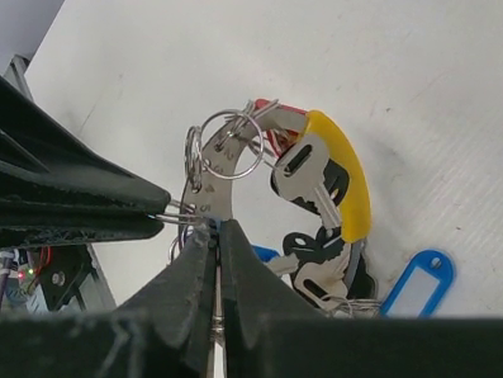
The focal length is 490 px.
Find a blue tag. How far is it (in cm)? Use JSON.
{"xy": [416, 297], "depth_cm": 24.2}
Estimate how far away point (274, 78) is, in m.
0.35
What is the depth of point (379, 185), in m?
0.27
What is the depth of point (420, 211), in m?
0.25
